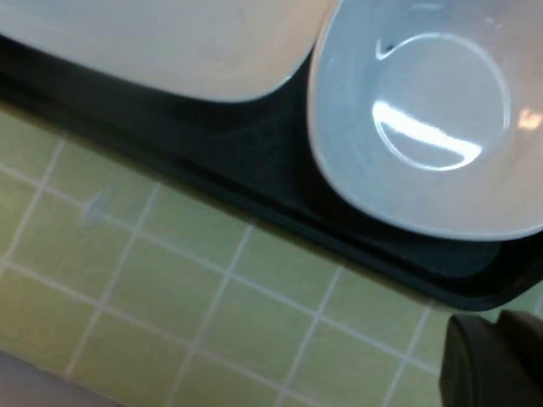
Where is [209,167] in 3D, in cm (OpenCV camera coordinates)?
(-2.9, -1.7, 25.7)

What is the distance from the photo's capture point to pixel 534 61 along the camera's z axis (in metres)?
0.239

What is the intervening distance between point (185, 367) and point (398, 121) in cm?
15.3

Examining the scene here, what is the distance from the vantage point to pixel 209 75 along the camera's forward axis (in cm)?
24.5

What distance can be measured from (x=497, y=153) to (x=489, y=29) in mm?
56

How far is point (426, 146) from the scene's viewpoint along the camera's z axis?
0.252 meters

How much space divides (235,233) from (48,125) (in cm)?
10.1

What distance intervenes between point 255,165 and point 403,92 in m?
0.078

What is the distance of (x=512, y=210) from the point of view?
0.228m

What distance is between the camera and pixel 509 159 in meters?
0.243

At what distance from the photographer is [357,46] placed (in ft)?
0.788

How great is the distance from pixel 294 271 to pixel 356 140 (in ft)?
0.225

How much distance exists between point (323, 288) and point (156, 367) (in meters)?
0.087

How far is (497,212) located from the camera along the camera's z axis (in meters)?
0.230

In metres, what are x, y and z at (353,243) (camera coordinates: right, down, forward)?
(0.039, 0.019, 0.255)

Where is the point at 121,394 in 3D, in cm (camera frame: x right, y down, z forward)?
(-7.0, 8.9, 25.5)

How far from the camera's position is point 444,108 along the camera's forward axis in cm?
25.2

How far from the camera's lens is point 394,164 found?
0.248 meters
